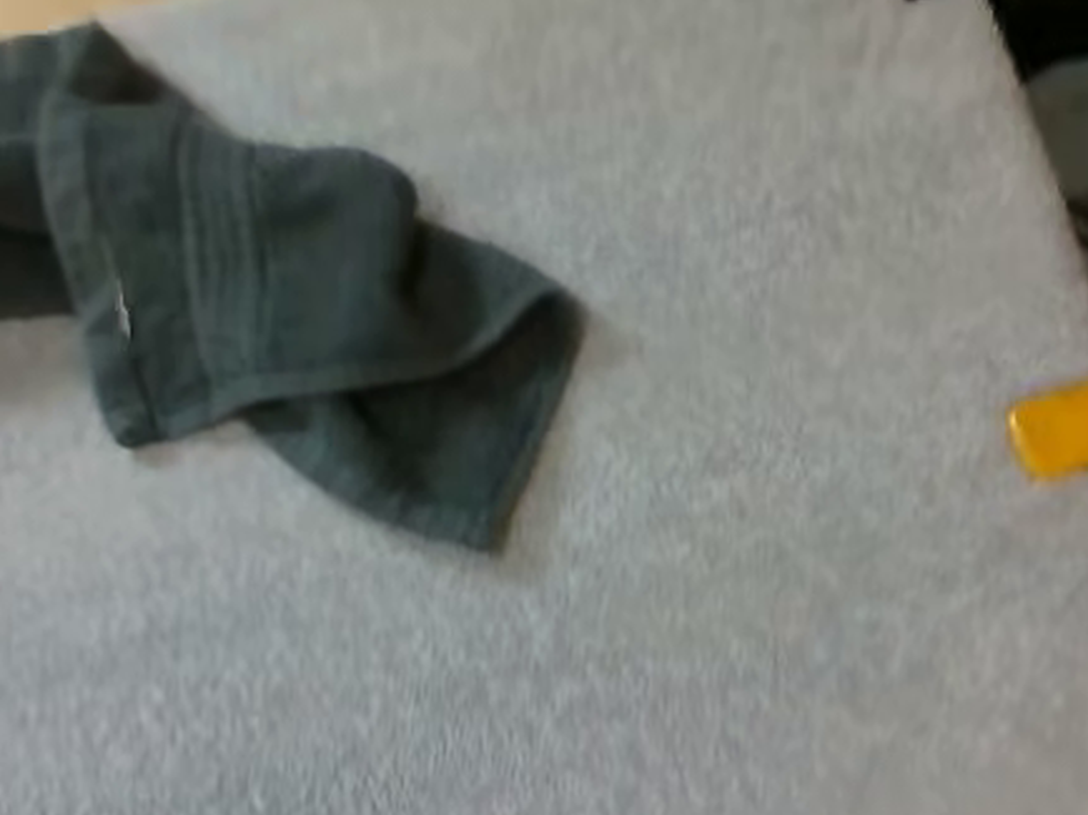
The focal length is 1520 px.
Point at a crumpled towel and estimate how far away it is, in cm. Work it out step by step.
Position in the image: (226, 277)
Edges: (131, 447), (265, 144)
Apparent size = √((265 - 131)² + (447 - 144)²) = 331 px
Real size ≈ 10.5 cm
Depth = focal length · real size / apparent size = 1520 · 10.5 / 331 = 48.2 cm
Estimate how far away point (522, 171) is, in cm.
50.9
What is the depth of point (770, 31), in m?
0.52
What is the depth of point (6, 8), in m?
0.57
